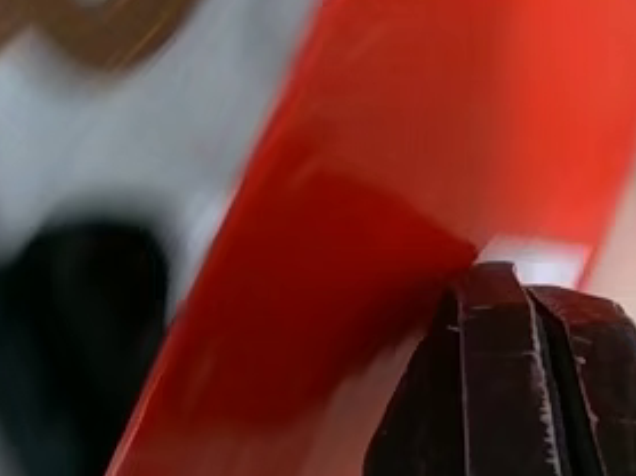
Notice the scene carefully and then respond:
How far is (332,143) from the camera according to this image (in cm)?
7.6

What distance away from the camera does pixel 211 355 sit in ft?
0.26

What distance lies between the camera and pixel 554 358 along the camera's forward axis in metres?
0.07

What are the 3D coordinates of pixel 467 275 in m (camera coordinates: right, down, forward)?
(0.014, 0.003, 0.084)

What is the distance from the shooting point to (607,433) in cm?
6.5

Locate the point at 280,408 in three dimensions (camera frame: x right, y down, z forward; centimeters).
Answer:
(-0.3, 1.6, 8.5)

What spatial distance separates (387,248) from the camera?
8.6 centimetres

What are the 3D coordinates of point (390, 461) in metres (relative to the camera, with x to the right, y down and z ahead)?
(0.005, 0.017, 0.067)

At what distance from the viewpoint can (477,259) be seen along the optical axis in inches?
3.90

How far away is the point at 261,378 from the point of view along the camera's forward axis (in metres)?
0.08

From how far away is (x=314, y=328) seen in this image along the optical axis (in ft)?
0.27

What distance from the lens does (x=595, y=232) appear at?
0.454 ft
